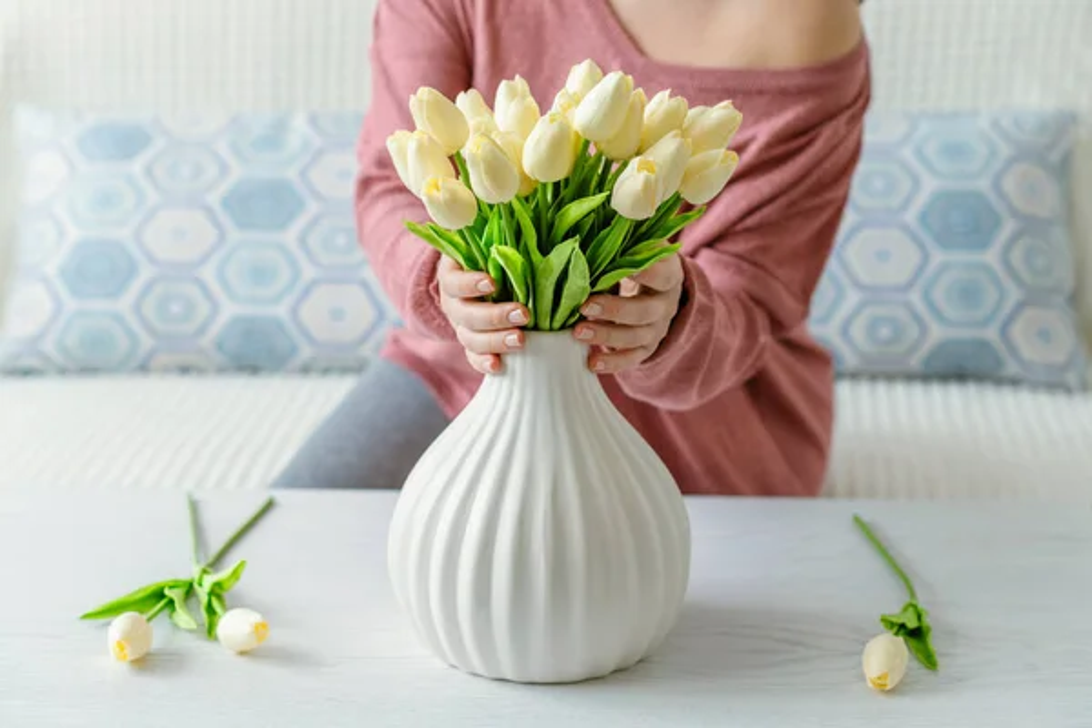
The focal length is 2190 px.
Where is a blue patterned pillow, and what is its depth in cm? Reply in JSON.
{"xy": [956, 252], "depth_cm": 275.2}
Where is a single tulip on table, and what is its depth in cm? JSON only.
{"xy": [177, 597], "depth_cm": 159.2}
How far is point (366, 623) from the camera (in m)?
1.584
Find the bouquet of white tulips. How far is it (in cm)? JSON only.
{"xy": [563, 184], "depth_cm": 144.5}
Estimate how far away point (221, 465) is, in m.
2.395
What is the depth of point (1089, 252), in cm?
293.0
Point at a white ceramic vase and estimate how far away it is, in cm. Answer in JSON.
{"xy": [541, 528], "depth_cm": 144.9}
